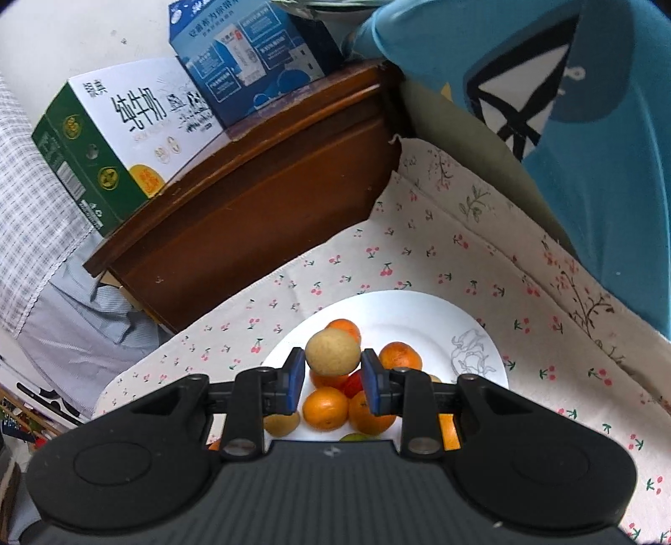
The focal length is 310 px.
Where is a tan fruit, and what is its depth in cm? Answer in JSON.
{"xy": [333, 351], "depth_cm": 14.2}
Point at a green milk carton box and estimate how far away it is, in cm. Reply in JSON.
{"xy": [105, 138], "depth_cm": 26.1}
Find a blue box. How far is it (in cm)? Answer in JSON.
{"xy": [248, 62], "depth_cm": 42.3}
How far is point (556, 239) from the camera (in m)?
0.137
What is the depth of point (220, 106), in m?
0.506
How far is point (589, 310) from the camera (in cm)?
12.4
